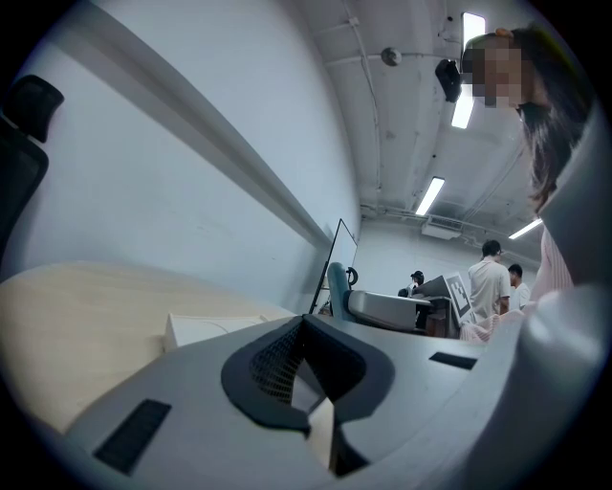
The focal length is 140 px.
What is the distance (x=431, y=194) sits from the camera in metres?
1.970

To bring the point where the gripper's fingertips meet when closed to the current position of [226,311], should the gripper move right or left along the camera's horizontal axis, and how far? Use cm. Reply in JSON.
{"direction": "left", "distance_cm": 30.2}

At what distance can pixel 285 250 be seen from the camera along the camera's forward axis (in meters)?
1.391

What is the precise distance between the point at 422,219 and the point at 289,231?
12.561 feet

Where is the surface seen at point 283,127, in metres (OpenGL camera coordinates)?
(-0.137, 0.746, -0.795)

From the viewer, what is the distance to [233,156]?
711 mm

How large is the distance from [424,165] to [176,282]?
349.3 cm

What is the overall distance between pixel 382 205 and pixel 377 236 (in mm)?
988

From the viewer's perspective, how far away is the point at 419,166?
207.6 centimetres

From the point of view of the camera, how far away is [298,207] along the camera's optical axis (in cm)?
122.9

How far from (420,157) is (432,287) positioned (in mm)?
2996

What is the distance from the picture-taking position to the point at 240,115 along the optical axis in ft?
1.725

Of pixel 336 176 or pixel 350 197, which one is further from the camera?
pixel 350 197

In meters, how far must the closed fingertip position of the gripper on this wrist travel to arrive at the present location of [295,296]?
1.799

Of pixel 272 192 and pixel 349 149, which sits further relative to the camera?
pixel 349 149

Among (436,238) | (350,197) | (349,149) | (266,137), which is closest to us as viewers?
(266,137)

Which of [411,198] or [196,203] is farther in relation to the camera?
[411,198]

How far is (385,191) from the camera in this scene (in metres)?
3.087

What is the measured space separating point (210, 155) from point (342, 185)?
1.833 meters

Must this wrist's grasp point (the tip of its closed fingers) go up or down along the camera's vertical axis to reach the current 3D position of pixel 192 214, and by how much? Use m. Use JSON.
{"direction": "up", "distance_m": 0.187}

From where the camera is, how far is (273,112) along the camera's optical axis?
2.266 ft

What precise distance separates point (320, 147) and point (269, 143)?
2.424 feet

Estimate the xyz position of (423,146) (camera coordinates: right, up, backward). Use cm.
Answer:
(194.6, 155.8, -171.0)

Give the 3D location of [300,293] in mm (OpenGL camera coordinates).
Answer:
(-52, -702, -1888)

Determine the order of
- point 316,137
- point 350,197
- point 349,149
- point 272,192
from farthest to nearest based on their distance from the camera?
point 350,197 > point 349,149 > point 316,137 > point 272,192

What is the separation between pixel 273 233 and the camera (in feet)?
3.870

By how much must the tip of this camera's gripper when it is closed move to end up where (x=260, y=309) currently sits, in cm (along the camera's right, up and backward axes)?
(-21.5, -26.8, -51.9)
